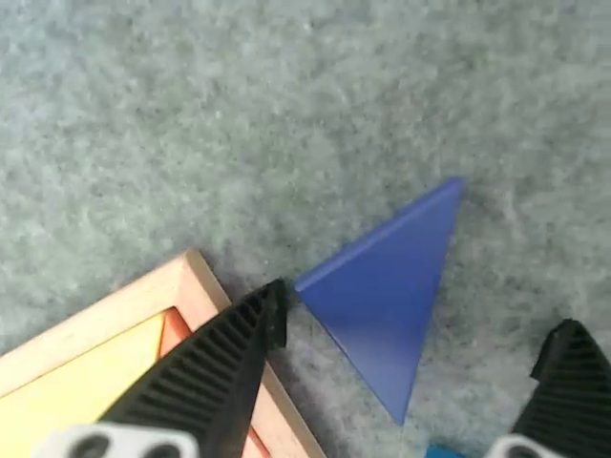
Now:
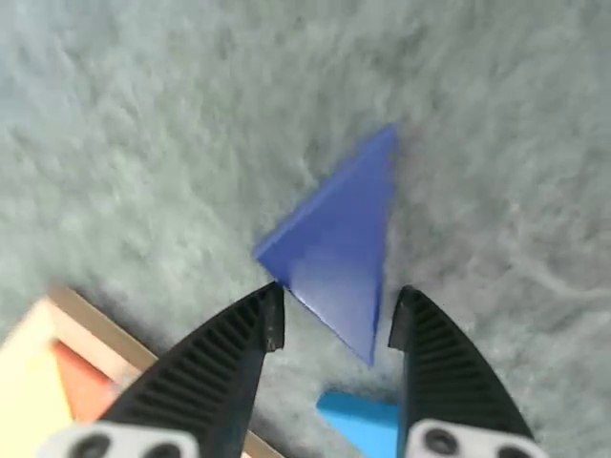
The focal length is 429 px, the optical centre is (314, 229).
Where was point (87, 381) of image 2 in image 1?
hidden
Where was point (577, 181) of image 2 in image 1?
out of view
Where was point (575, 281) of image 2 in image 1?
out of view
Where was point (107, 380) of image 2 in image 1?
hidden
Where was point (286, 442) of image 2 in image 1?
out of view
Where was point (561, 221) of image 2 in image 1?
out of view
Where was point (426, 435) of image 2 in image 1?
on the gripper
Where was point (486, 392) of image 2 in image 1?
on the gripper
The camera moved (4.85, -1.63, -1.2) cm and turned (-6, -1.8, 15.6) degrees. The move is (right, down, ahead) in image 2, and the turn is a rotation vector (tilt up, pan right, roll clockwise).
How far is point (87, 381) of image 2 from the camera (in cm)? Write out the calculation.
Match in image 1: hidden, so can't triangulate
Estimated depth: about 14.2 cm
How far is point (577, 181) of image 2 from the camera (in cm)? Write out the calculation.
Match in image 1: out of view, so can't triangulate
Estimated depth: about 11.5 cm
